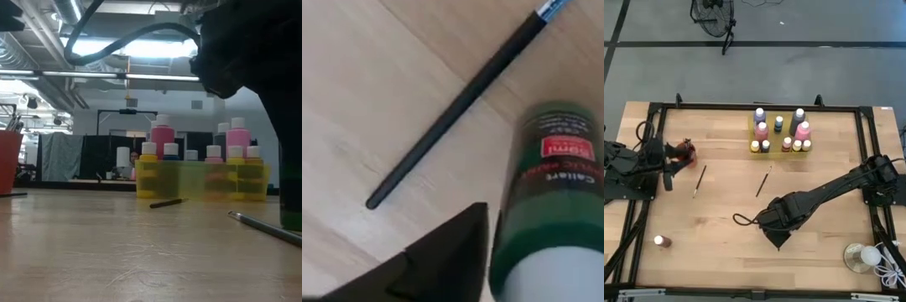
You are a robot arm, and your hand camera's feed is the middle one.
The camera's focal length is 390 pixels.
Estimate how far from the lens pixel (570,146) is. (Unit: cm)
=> 10.1 centimetres
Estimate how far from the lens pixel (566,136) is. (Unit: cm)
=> 10.7 centimetres
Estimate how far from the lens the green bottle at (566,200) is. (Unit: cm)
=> 7.8 centimetres
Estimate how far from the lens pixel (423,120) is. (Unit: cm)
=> 15.4 centimetres
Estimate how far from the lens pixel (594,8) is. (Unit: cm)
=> 12.1 centimetres
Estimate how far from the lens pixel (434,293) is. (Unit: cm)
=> 6.5 centimetres
